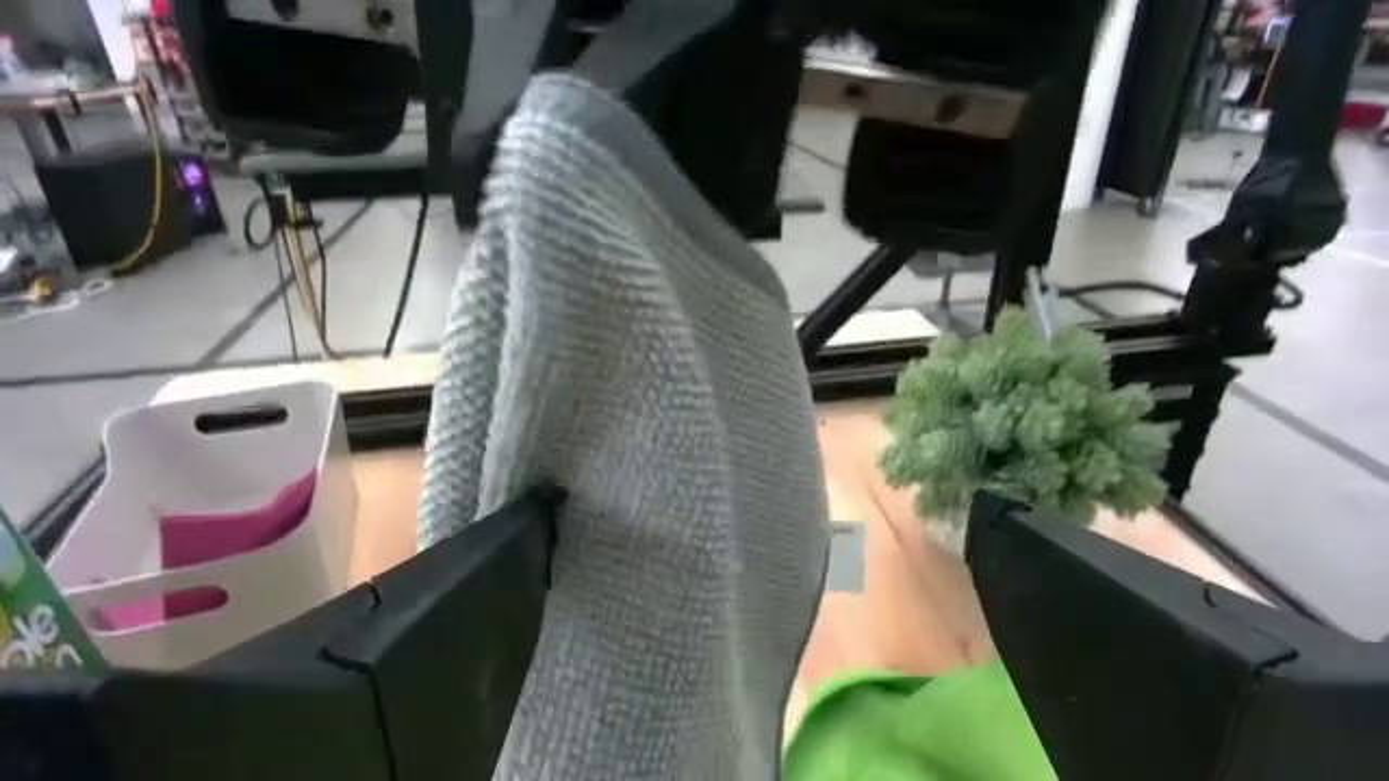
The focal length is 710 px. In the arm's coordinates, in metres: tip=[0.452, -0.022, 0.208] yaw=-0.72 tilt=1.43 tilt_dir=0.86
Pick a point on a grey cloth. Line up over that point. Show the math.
Grey cloth: pixel (623, 391)
Spot straight below the gripper: (765, 543)
Gap right in the picture ≈ -0.021 m
Gap up in the picture ≈ -0.002 m
Picture right, in the arm's axes = (cos(yaw), sin(yaw)) = (cos(-0.72), sin(-0.72)) = (0.752, -0.659)
Picture up, in the arm's axes = (-sin(yaw), cos(yaw)) = (0.659, 0.752)
Move = gap right × picture right + gap up × picture up = -0.021 × (0.752, -0.659) + (-0.002) × (0.659, 0.752) = (-0.017, 0.012) m
Goal = tip + move = (0.452, -0.022) + (-0.017, 0.012) = (0.435, -0.010) m
Distance to move = √((-0.017)² + 0.012²) = 0.021 m
Lined up before moving (within 0.02 m)? 0.021 ≥ 0.02, so no
